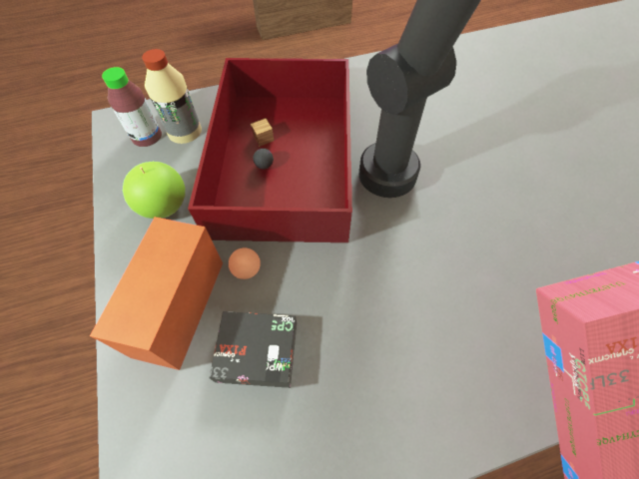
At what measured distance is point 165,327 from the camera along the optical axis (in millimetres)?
381

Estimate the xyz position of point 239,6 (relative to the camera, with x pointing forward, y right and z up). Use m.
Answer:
(2.315, -0.493, 1.431)

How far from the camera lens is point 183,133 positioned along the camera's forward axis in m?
0.601

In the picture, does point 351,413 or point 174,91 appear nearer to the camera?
point 351,413

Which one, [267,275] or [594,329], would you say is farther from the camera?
[267,275]

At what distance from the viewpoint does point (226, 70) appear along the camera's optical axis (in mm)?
600

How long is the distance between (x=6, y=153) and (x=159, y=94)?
1676 mm

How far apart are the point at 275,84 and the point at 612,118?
0.578m

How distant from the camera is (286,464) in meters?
0.387

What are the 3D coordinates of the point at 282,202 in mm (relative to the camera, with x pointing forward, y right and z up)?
(553, -55, 55)

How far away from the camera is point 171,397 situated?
420 millimetres

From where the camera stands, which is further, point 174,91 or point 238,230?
point 174,91

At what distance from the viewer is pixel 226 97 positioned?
60.3 cm

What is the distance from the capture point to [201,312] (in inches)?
18.29

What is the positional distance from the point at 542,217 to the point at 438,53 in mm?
305

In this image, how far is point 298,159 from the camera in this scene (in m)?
0.595

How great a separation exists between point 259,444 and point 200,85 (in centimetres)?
192.1

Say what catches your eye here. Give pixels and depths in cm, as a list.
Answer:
- block (262, 132): 59.0 cm
- box (255, 349): 41.8 cm
- bottle (131, 108): 55.3 cm
- ball (244, 263): 46.3 cm
